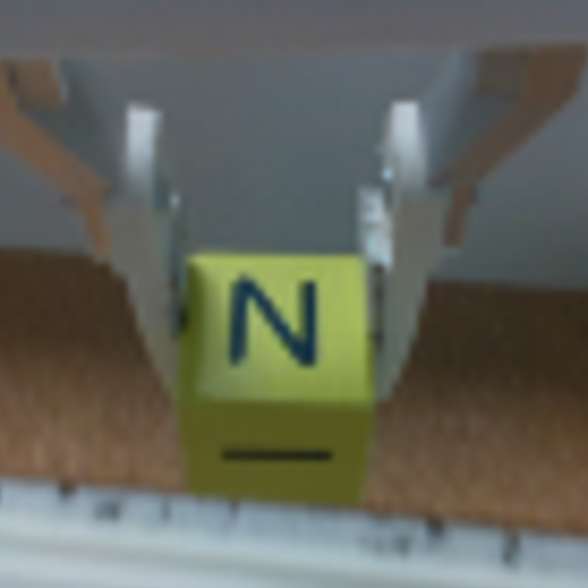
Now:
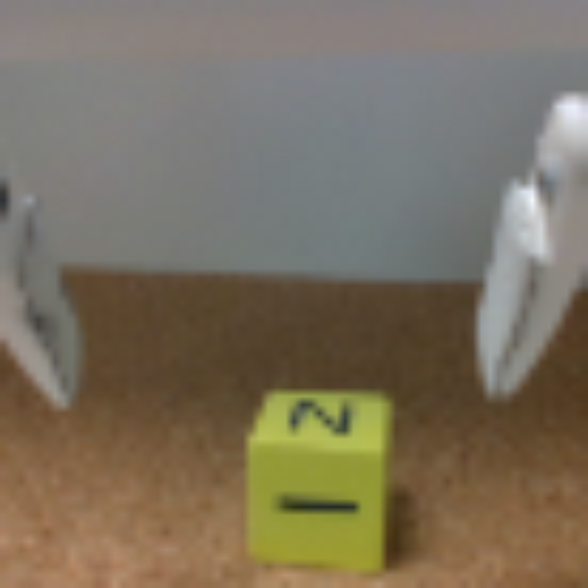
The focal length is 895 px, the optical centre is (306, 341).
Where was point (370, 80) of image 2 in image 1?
[348, 93]
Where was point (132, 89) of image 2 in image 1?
[131, 91]
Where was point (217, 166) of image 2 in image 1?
[205, 164]
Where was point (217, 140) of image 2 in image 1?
[206, 141]
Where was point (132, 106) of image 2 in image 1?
[131, 107]
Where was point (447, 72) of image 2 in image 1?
[417, 88]
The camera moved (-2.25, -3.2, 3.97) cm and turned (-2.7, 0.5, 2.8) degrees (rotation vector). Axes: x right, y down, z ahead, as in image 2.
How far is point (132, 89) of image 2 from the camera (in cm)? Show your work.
Match in image 1: (131, 91)
Lens distortion: small
Without the rotation = (131, 91) rotated by (2.7, -0.5, -2.8) degrees = (107, 54)
Disparity in y = 54 - 89 = -35 px
Pixels from centre = 54 - 341 = -287 px
Depth = (focal length × move down - pixels from centre × move ahead) / disparity = (895 × (-3.2) - (-287) × 3.97) / (-35) = (-2864 - (-1139.39)) / (-35) = -1724.61 / (-35) = 49.3 cm
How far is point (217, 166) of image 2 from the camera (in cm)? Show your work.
Match in image 1: (205, 164)
Lens distortion: small
Without the rotation = (205, 164) rotated by (2.7, -0.5, -2.8) degrees = (186, 125)
Disparity in y = 125 - 166 = -41 px
Pixels from centre = 125 - 341 = -216 px
Depth = (focal length × move down - pixels from centre × move ahead) / disparity = (895 × (-3.2) - (-216) × 3.97) / (-41) = (-2864 - (-857.52)) / (-41) = -2006.48 / (-41) = 48.9 cm
